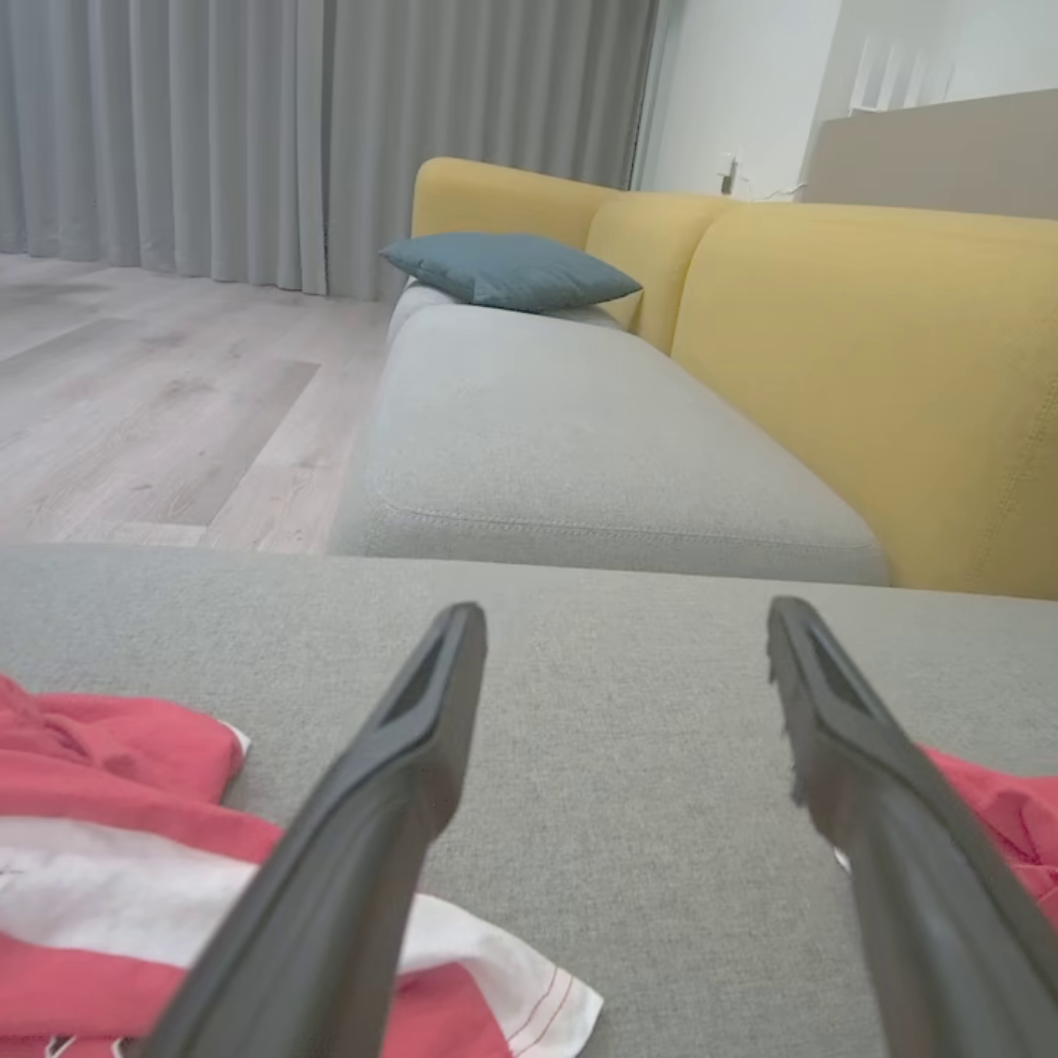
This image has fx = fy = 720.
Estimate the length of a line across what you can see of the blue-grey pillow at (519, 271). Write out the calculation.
Real size ≈ 63.3 cm
Edge pixels: (386, 258), (638, 284)
Apparent size = √((638 - 386)² + (284 - 258)²) = 253 px
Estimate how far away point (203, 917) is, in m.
0.19
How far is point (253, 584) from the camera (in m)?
0.41
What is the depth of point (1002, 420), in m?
0.69
